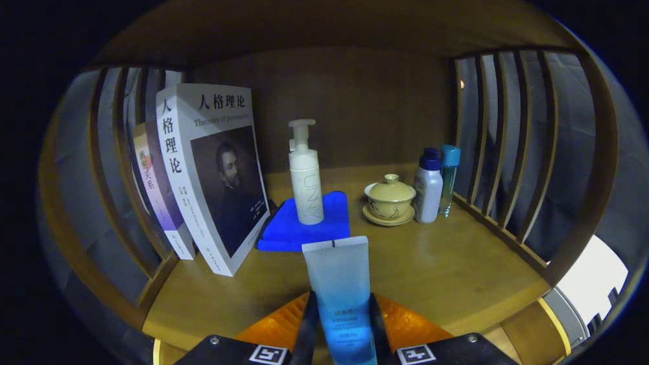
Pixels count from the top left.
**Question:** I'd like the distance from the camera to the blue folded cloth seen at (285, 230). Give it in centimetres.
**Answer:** 30.9 centimetres

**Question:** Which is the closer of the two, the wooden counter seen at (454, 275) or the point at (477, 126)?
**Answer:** the wooden counter seen at (454, 275)

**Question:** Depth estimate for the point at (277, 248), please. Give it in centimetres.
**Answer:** 29.1 centimetres

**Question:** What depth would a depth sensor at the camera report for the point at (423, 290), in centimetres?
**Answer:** 19.8 centimetres

